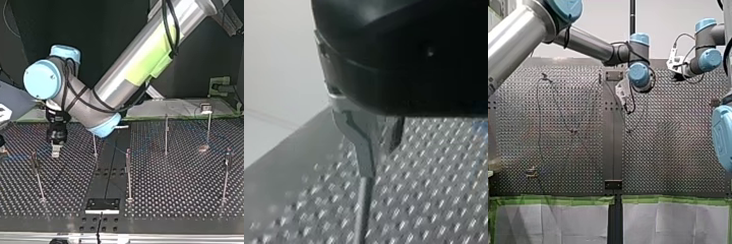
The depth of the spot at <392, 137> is 0.210 m.
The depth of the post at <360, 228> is 0.255 m.
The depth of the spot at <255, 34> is 1.524 m.
